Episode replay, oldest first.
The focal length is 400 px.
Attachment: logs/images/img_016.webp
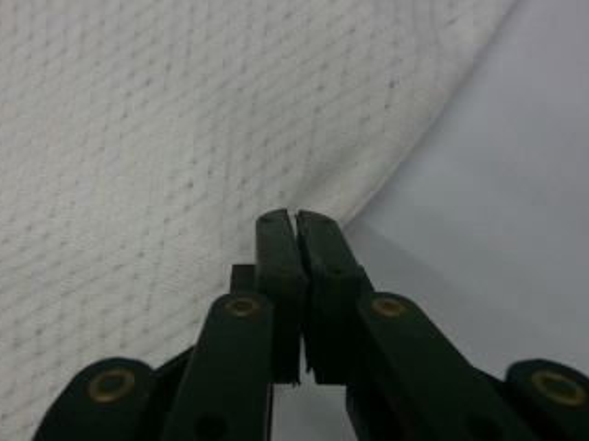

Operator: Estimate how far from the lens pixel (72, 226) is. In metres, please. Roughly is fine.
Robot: 0.12 m.
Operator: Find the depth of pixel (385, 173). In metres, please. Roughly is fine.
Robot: 0.13 m.
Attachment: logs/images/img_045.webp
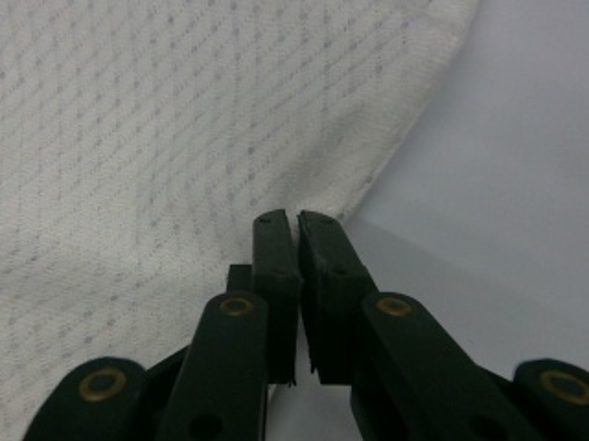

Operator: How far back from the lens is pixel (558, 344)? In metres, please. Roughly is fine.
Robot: 0.12 m.
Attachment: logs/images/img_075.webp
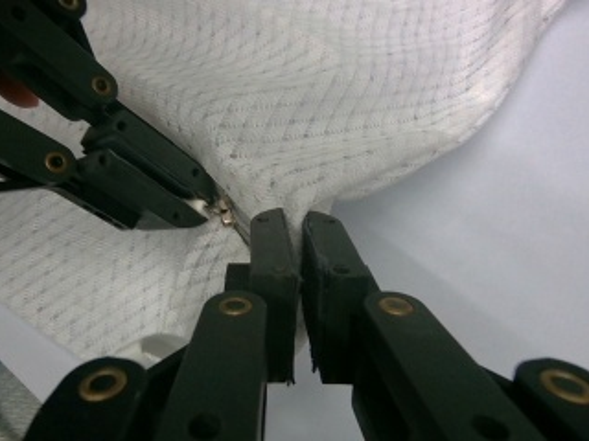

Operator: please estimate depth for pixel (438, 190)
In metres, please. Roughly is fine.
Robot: 0.16 m.
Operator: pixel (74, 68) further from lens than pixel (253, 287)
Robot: Yes.
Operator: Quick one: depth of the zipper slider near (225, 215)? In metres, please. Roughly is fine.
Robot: 0.11 m.
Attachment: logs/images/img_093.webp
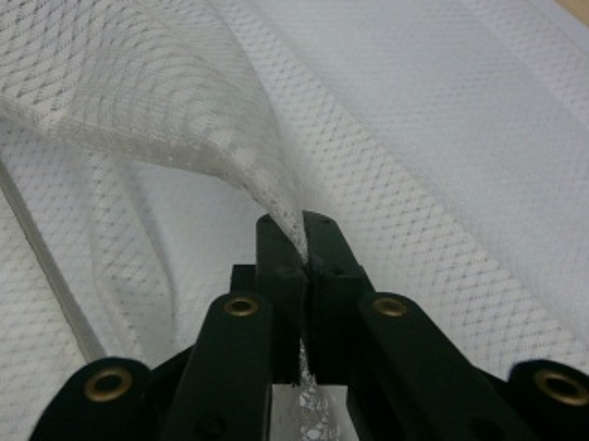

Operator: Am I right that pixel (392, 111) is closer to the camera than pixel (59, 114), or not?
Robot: No.
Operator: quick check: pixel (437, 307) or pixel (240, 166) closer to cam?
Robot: Pixel (240, 166).
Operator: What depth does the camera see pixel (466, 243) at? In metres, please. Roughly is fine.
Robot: 0.22 m.
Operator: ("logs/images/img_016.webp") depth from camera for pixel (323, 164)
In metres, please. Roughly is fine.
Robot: 0.12 m.
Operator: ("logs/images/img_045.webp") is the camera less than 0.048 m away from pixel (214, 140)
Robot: No.
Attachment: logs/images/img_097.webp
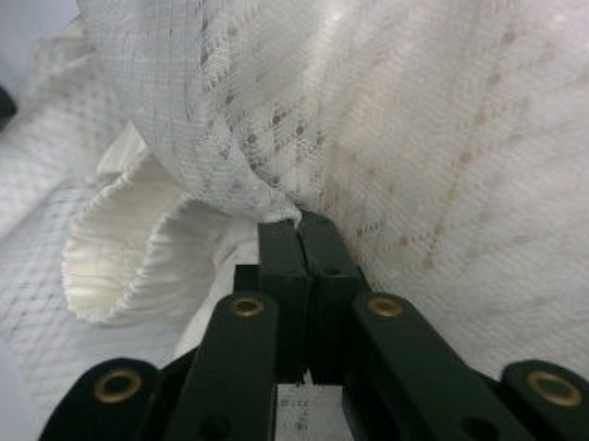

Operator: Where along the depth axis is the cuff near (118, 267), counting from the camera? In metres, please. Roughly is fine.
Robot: 0.17 m.
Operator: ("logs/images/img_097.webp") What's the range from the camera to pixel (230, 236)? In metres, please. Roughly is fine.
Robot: 0.16 m.
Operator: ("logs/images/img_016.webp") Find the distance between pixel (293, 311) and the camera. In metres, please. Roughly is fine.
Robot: 0.08 m.
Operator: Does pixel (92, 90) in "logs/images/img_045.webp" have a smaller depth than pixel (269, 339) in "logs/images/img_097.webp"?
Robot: No.
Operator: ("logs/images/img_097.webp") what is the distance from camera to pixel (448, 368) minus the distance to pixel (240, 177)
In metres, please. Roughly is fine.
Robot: -0.05 m.
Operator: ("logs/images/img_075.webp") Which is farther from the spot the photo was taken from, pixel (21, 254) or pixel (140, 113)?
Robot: Pixel (21, 254).
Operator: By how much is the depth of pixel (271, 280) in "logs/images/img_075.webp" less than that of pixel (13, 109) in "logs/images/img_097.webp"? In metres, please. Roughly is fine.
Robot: 0.10 m.
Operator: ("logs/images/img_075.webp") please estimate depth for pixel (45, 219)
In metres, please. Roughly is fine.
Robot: 0.15 m.
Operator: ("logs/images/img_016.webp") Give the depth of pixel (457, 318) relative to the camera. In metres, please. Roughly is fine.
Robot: 0.12 m.
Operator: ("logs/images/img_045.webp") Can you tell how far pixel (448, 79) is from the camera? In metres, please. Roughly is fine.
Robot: 0.11 m.
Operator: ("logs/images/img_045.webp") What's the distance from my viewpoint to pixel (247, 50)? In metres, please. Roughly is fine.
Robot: 0.11 m.
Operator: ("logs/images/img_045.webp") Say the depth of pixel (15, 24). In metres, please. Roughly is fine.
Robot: 0.12 m.
